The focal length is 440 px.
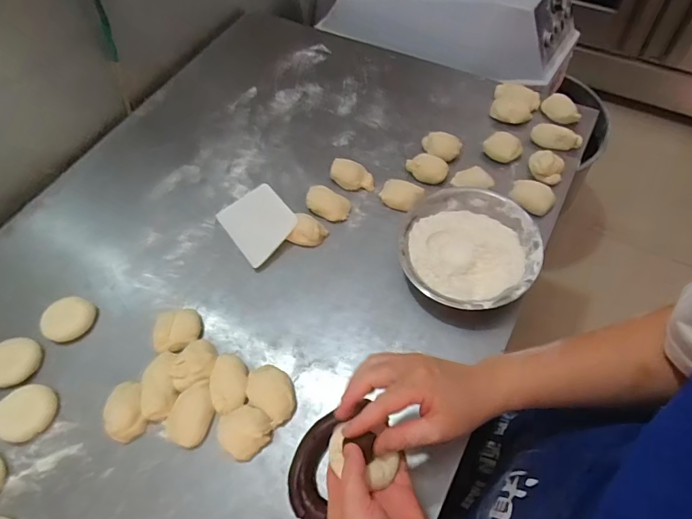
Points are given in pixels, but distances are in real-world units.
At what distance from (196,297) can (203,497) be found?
0.258 meters

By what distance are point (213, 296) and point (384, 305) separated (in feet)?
0.796

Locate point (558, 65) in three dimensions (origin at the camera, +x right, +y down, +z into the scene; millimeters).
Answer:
(492, -448, 978)

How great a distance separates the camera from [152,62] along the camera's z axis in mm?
906

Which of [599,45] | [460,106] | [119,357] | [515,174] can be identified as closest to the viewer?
[119,357]

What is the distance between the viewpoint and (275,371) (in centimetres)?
56.8

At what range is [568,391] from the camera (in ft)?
1.260

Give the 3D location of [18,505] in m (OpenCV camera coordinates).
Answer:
(-0.370, 0.280, 0.546)

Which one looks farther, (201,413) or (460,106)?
(460,106)

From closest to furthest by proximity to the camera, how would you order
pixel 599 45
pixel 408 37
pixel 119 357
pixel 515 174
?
1. pixel 119 357
2. pixel 515 174
3. pixel 408 37
4. pixel 599 45

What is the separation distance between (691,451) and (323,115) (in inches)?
29.53

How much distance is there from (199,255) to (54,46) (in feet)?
1.389

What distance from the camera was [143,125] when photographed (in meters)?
0.853

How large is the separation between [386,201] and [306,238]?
5.46 inches

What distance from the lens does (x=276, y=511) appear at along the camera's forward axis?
502 mm

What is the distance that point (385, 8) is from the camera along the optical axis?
0.980 m

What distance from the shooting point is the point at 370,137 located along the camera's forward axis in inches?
31.02

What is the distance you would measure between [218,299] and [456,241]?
0.349 m

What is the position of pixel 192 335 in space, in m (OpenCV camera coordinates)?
(-0.202, 0.101, 0.616)

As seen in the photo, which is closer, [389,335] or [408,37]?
[389,335]

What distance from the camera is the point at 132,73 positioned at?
87.7 cm

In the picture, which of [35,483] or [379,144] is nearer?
[35,483]

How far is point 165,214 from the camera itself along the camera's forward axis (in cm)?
74.6
